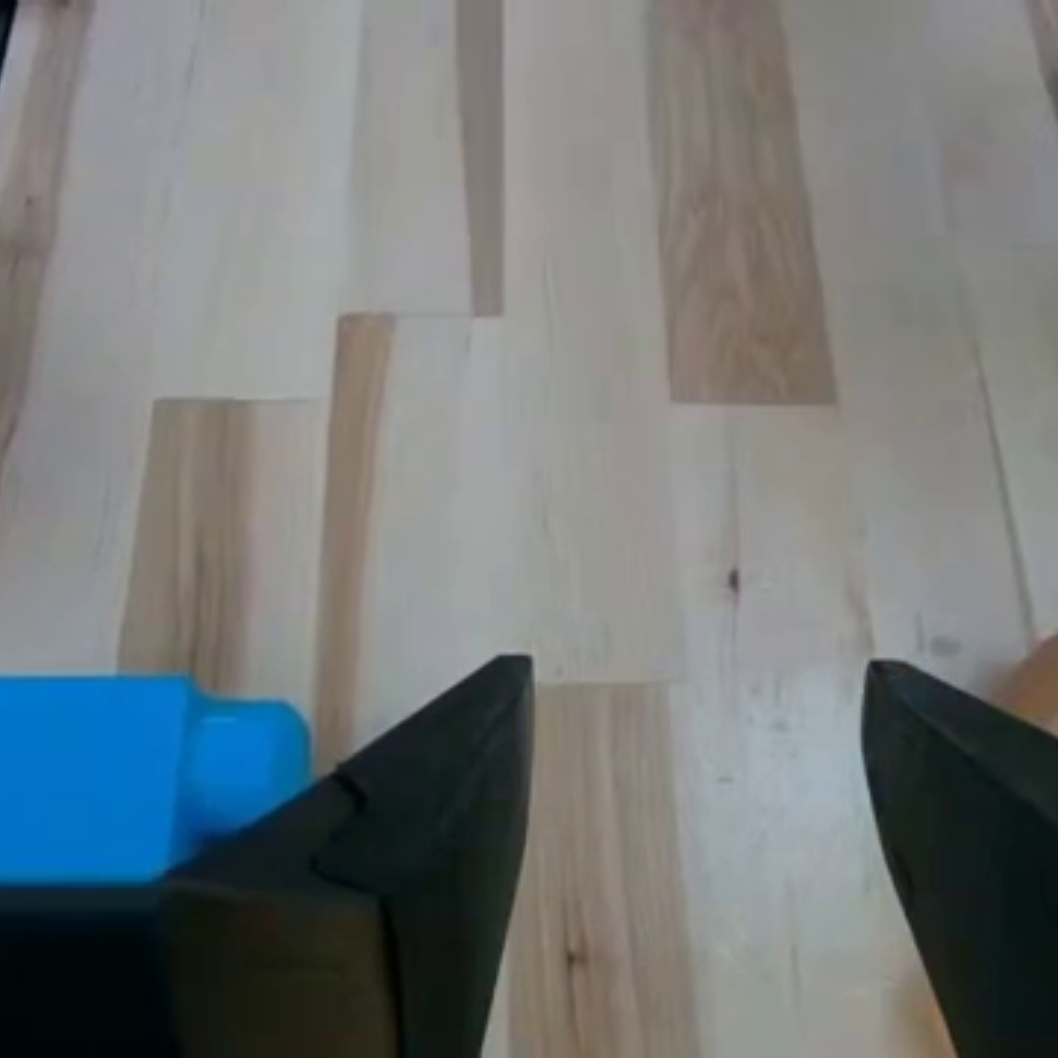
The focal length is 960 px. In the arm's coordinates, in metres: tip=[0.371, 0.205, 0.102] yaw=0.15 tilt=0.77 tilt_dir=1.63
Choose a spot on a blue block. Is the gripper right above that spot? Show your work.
Blue block: at (124, 768)
Spot straight below the gripper: (614, 813)
Offset right in the image ≈ -0.095 m
Offset up in the image ≈ 0.003 m
Image right, in the arm's axes = (cos(yaw), sin(yaw)) = (cos(0.15), sin(0.15)) = (0.989, 0.149)
Image up, in the arm's axes = (-sin(yaw), cos(yaw)) = (-0.149, 0.989)
Move = offset right * image right + offset up * image up = -0.095 * (0.989, 0.149) + 0.003 * (-0.149, 0.989) = (-0.094, -0.011) m
Target = tip + move = (0.371, 0.205) + (-0.094, -0.011) = (0.277, 0.194) m
Length of the move = sqrt((-0.094)^2 + (-0.011)^2) = 0.095 m
Lined up (within 0.02 m)? 0.095 >= 0.02, so no
